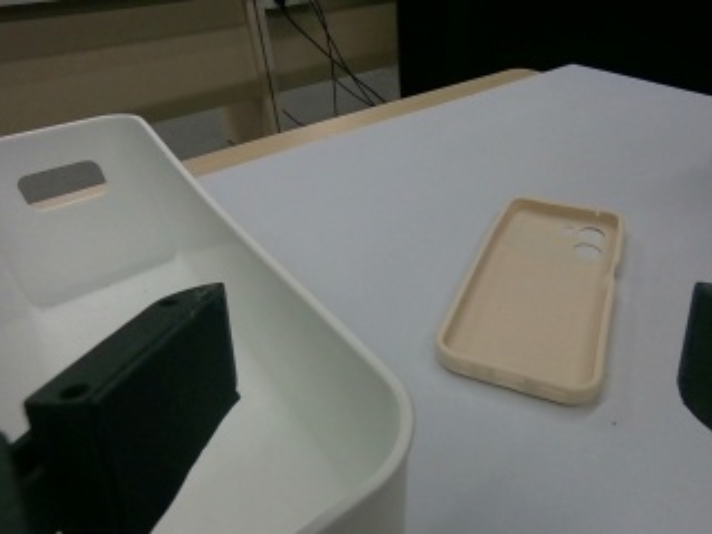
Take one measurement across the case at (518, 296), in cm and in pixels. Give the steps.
Physical size ≈ 8.5 cm
Endpoints: (461, 286), (610, 313)
Size in pixels = √((610 − 461)² + (313 − 286)²) = 151 px
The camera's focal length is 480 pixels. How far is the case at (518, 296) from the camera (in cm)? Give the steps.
Depth = focal length × physical size ÷ size in pixels = 480 × 8.5 ÷ 151 = 27.0 cm
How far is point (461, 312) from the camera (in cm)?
27.8
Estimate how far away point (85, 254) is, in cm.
27.7
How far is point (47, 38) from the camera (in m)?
1.11
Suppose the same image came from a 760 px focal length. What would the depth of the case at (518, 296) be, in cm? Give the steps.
Depth = focal length × physical size ÷ size in pixels = 760 × 8.5 ÷ 151 = 42.8 cm
